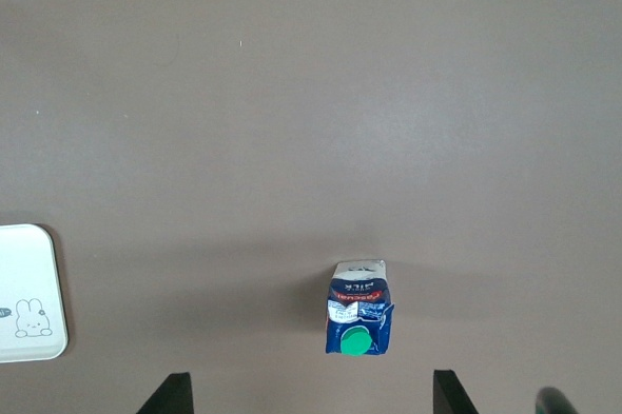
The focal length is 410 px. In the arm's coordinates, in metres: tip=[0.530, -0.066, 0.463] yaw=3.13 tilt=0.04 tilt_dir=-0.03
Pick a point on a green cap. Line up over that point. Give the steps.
Green cap: at (354, 343)
Spot straight below the gripper: (342, 234)
Error right in the image ≈ 0.017 m
Error up in the image ≈ -0.100 m
Image right, in the arm's axes = (cos(yaw), sin(yaw)) = (cos(3.13), sin(3.13)) = (-1.000, 0.012)
Image up, in the arm's axes = (-sin(yaw), cos(yaw)) = (-0.012, -1.000)
Move = error right × image right + error up × image up = 0.017 × (-1.000, 0.012) + (-0.100) × (-0.012, -1.000) = (-0.016, 0.100) m
Goal = tip + move = (0.530, -0.066) + (-0.016, 0.100) = (0.514, 0.034) m
Length of the move = √((-0.016)² + 0.100²) = 0.101 m
Already lined up (within 0.02 m)? 0.101 ≥ 0.02, so no
